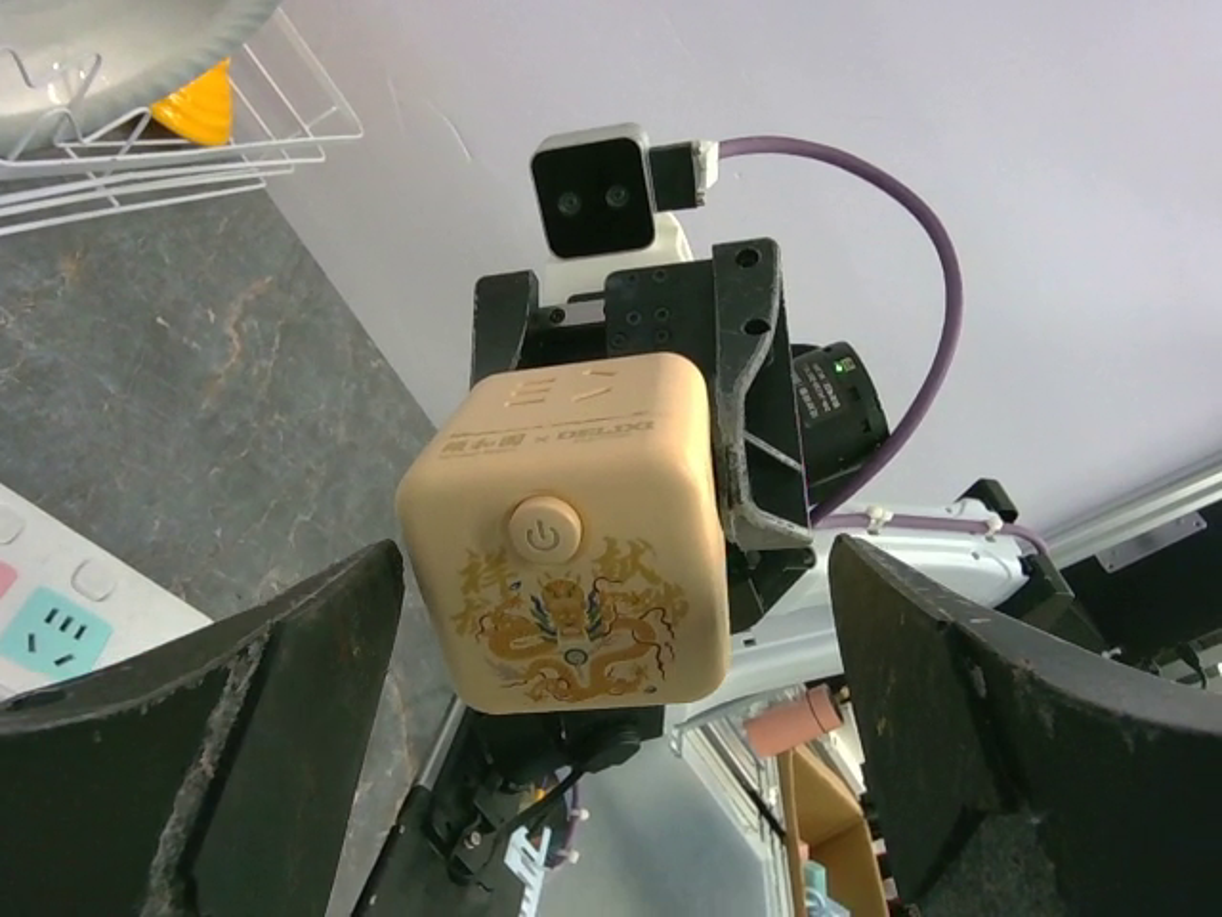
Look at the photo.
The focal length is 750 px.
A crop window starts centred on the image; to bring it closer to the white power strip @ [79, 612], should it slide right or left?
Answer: left
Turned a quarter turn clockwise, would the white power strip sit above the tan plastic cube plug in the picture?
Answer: yes
